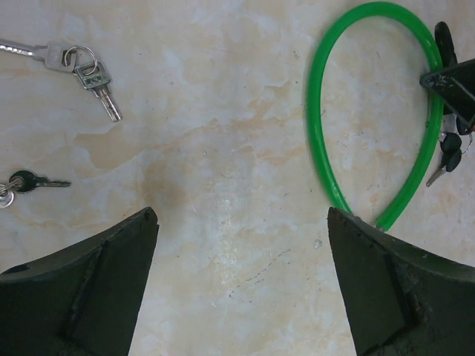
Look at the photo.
[request] From the tips of the fingers, how far forward along the approach axis is the silver key @ (50, 53)? Tell me briefly.
[reply] Roughly 9.2 cm ahead of the tips.
[request] In this wrist-cam shot, is the silver key @ (50, 53) on the left or the right side of the fingers? Answer in a sentence.
[reply] Pretty sure it's left.
